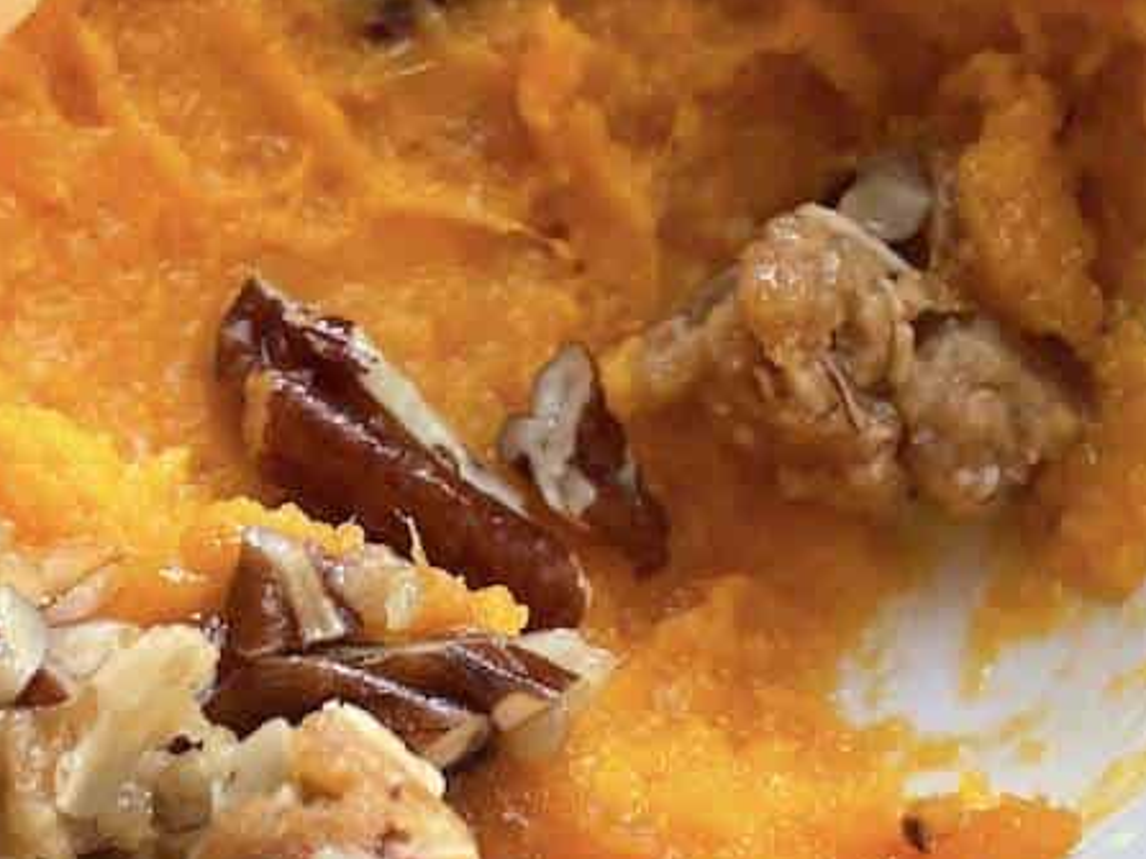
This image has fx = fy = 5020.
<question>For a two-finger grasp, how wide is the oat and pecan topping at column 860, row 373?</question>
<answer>About 2.7 cm.</answer>
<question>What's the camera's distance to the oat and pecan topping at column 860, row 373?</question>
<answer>33.9 cm, roughly.</answer>
